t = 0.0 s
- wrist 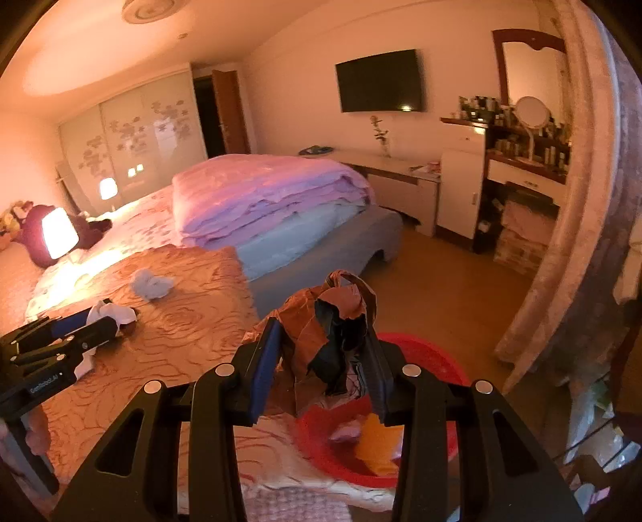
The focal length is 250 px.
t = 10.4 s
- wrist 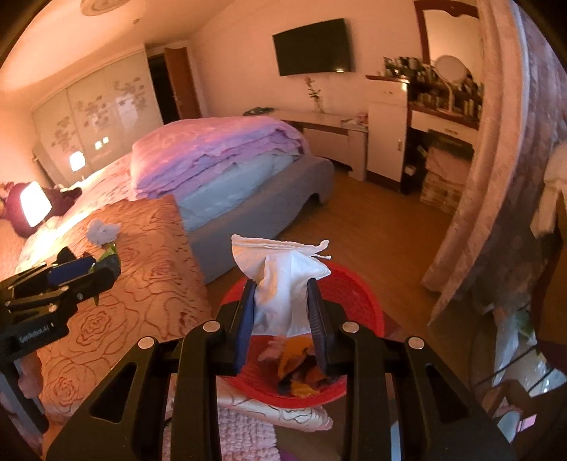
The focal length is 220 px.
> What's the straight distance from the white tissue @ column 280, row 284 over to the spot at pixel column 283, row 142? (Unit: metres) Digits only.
1.112
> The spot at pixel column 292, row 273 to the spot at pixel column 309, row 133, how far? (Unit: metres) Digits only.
1.776
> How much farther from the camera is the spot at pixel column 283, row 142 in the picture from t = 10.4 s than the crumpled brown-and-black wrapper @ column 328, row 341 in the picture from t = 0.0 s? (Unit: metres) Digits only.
1.002
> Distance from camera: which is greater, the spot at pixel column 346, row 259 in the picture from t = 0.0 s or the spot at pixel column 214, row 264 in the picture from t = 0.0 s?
spot at pixel column 346, row 259 in the picture from t = 0.0 s
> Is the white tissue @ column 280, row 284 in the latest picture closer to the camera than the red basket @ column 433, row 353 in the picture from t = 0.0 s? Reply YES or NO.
YES
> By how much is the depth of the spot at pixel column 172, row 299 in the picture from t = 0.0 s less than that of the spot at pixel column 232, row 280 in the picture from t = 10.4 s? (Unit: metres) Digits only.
0.651
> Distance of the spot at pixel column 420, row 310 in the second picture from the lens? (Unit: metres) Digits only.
0.710
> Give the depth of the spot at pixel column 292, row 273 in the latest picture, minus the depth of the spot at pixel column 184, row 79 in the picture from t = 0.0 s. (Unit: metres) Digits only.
-2.338
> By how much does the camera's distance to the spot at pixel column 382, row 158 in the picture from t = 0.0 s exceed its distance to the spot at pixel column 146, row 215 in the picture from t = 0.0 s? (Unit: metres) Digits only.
0.600
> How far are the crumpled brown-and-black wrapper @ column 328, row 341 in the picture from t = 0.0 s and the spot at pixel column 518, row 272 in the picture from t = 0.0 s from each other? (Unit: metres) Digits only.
1.530
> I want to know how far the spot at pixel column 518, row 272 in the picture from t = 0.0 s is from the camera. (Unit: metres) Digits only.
1.094
